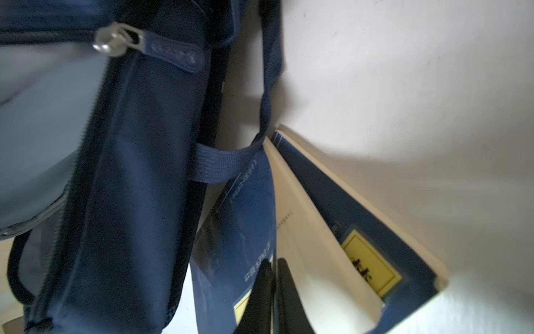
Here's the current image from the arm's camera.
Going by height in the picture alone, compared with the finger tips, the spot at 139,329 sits lower.
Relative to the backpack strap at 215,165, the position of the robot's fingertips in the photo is lower.
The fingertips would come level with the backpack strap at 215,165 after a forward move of 5.7 centimetres.
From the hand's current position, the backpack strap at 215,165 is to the left.
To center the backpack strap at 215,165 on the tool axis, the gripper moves 3.9 centimetres left and 2.8 centimetres up.
